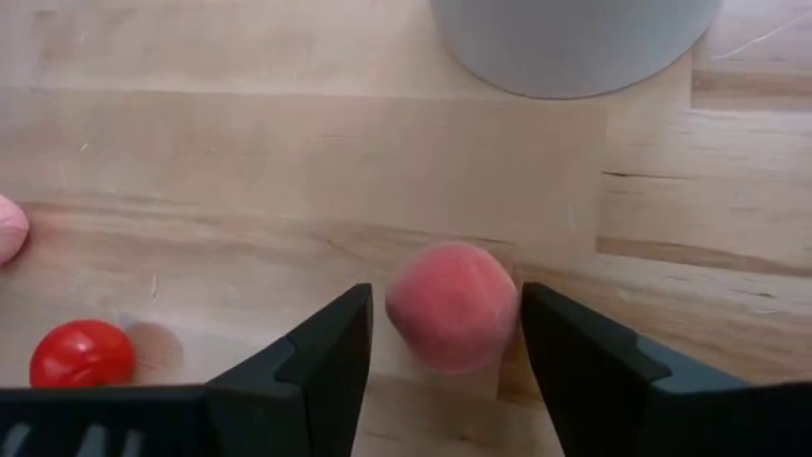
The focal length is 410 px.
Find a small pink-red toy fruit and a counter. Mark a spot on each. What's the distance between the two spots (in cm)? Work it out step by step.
Small pink-red toy fruit: at (452, 306), depth ~ 9.6 cm
Counter: at (190, 165), depth ~ 15.8 cm
Difference across the image ~ 10.4 cm
Depth difference = 15.8 - 9.6 = 6.2 cm
Distance = sqrt(difference across the image**2 + depth difference**2) = sqrt(10.4**2 + 6.2**2) = 12.1 cm
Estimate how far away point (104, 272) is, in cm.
15.4
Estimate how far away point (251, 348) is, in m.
0.132
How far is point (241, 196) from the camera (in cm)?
14.9
